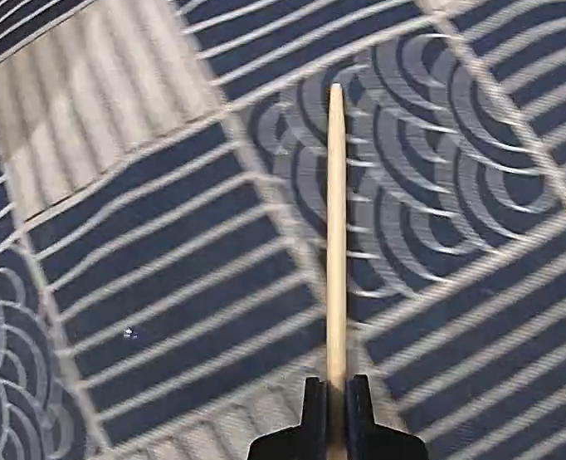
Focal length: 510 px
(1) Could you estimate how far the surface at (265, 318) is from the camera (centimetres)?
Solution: 13
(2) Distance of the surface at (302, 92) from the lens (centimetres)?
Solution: 14
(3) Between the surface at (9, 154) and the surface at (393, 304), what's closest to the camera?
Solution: surface at (393, 304)
